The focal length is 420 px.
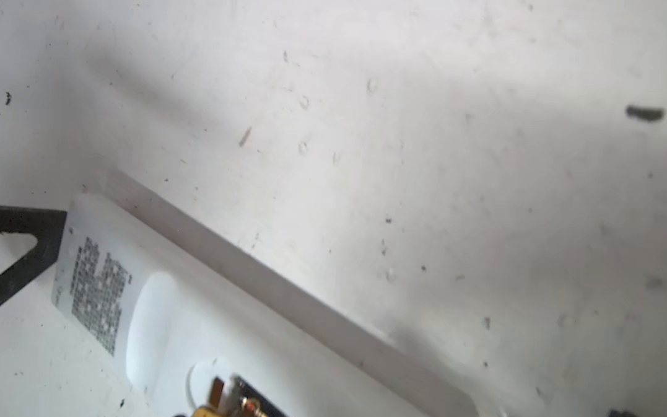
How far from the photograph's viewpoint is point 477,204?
10.8cm

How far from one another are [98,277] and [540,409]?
6.43 inches

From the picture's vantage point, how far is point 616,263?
0.290ft

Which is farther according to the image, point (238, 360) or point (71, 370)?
point (71, 370)

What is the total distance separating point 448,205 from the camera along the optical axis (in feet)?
0.370

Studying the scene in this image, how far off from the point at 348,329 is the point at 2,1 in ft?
0.960

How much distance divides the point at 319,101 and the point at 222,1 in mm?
62

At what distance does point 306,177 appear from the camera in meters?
0.142

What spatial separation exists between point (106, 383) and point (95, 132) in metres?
0.109

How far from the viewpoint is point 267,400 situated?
4.91 inches

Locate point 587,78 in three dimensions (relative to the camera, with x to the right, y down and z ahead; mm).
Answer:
(61, -29, 91)

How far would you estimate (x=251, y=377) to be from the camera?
12.9cm

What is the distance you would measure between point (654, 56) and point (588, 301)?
5.5 cm

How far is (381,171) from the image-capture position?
0.410ft

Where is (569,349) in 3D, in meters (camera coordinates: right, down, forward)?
(0.058, 0.032, 0.095)

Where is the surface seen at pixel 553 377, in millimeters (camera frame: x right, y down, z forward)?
(55, 39, 97)

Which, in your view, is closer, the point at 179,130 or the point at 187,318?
the point at 187,318

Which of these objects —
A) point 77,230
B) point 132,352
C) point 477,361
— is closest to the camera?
point 477,361

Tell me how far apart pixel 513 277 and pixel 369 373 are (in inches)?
2.11

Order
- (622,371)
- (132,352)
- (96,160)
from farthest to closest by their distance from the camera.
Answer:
(96,160) > (132,352) > (622,371)

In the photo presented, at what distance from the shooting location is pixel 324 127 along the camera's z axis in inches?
5.39

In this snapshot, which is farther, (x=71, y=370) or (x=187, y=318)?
(x=71, y=370)

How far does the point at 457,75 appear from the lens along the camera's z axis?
0.110 m
